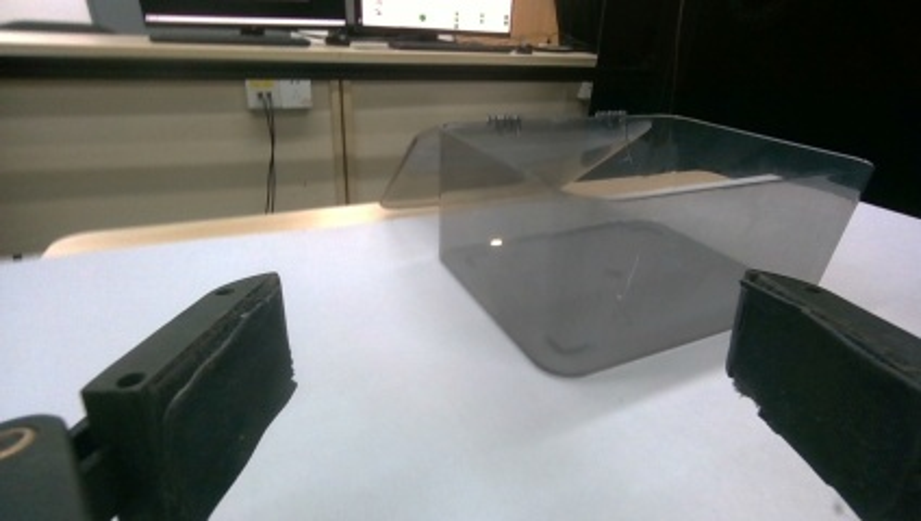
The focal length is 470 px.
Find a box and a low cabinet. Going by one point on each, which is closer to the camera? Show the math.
Box: at (639, 261), depth ≈ 23.0 cm
Low cabinet: at (163, 153), depth ≈ 124.9 cm
Comparison: 23.0 < 124.9
Answer: box
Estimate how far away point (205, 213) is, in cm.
136.2
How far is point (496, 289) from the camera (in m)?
0.276
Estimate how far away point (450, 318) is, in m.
0.287
